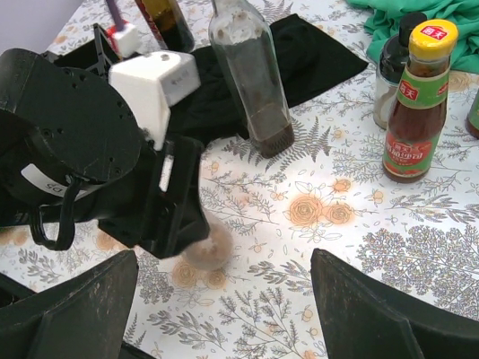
Looking at this wrist camera image, in which direction, left or right, would the yellow lid have to be shifted to sit in line with the gripper?
(a) right (b) left
-> (b) left
Would moving the gripper ahead by 10 cm leave its fingertips short of the yellow lid?
(a) No (b) Yes
-> (b) Yes
